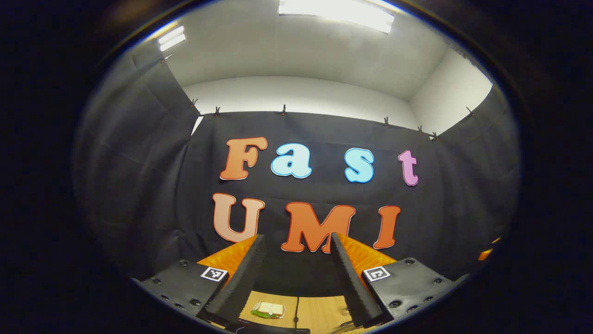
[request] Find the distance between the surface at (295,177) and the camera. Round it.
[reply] 81 cm
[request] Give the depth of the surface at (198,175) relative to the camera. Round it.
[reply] 83 cm
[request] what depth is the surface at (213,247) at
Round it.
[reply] 69 cm
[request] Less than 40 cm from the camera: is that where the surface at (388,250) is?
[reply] no
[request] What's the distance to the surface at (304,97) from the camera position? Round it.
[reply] 168 cm
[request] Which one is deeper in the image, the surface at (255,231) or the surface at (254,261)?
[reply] the surface at (255,231)
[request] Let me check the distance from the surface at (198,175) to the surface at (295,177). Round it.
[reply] 65 cm
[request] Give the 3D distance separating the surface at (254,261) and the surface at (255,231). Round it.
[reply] 70 cm
